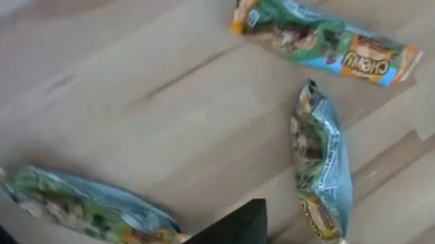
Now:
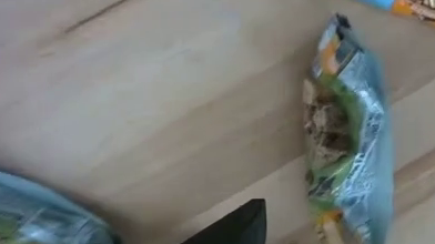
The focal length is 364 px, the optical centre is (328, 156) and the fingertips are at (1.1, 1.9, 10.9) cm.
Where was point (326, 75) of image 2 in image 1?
[305, 114]
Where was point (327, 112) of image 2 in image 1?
[306, 136]
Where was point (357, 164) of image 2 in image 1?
[327, 167]
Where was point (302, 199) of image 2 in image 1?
[293, 193]
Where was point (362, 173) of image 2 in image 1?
[330, 174]
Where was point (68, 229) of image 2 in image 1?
[145, 218]
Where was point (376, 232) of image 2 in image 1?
[343, 212]
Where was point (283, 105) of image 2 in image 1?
[278, 134]
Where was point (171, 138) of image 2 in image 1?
[208, 158]
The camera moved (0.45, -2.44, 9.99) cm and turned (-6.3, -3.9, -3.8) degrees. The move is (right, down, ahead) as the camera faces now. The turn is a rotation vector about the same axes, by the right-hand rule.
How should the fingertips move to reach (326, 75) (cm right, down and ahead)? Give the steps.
Same point in image 1: (305, 114)
Lens distortion: small
Without the rotation = (305, 114) rotated by (6.3, 3.9, 3.8) degrees = (334, 72)
Parallax in x = 334 - 326 = 8 px, too small to triangulate
Depth by eye ≈ 14.4 cm
Right of the camera = (x - centre x) · depth / focal length = (326 - 328) · 14.4 / 364 = -0.1 cm
Down from the camera = (y - centre y) · depth / focal length = (75 - 156) · 14.4 / 364 = -3.2 cm
From the fingertips = (right, down, depth) - fingertips = (-0.1, -3.2, 14.4) - (1.1, 1.9, 10.9) = (-1.2, -5.1, 3.5) cm
Between the fingers? no
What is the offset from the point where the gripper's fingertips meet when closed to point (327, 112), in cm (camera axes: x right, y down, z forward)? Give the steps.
Same point in image 1: (306, 136)
Lens distortion: small
Without the rotation = (306, 136) rotated by (6.3, 3.9, 3.8) degrees = (333, 95)
Parallax in y = 95 - 112 = -17 px
Pixels from centre = 95 - 156 = -61 px
Depth = (focal length · move down - pixels from centre · move ahead) / parallax = (364 · (-2.44) - (-61) · 9.99) / (-17) = (-888.16 - (-609.39)) / (-17) = -278.77 / (-17) = 16.4 cm
Right of the camera = (x - centre x) · depth / focal length = (327 - 328) · 16.4 / 364 = 0.0 cm
Down from the camera = (y - centre y) · depth / focal length = (112 - 156) · 16.4 / 364 = -2.0 cm
From the fingertips = (right, down, depth) - fingertips = (0.0, -2.0, 16.4) - (1.1, 1.9, 10.9) = (-1.1, -3.9, 5.5) cm
Between the fingers? no
